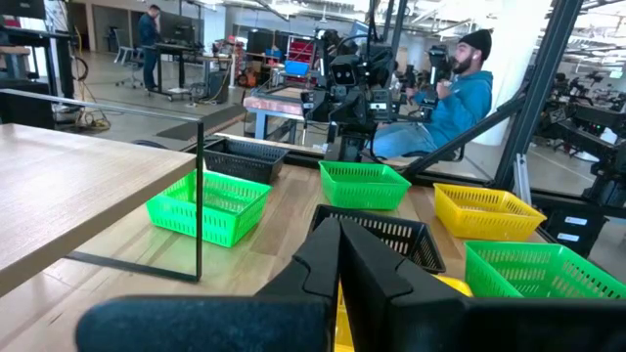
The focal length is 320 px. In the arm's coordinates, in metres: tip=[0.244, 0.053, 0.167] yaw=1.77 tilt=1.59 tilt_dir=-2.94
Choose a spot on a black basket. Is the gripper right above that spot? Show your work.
Black basket: pixel (405, 235)
Spot straight below the gripper: below the image
Error right in the image ~ 0.145 m
Error up in the image ~ 0.322 m
Image right, in the arm's axes = (cos(yaw), sin(yaw)) = (cos(1.77), sin(1.77)) = (-0.198, 0.980)
Image up, in the arm's axes = (-sin(yaw), cos(yaw)) = (-0.980, -0.198)
Move = error right * image right + error up * image up = 0.145 * (-0.198, 0.980) + 0.322 * (-0.980, -0.198) = (-0.344, 0.078) m
Target = tip + move = (0.244, 0.053) + (-0.344, 0.078) = (-0.100, 0.131) m
Length of the move = sqrt((-0.344)**2 + 0.078**2) = 0.353 m
Lined up (within 0.02 m)? 0.353 >= 0.02, so no
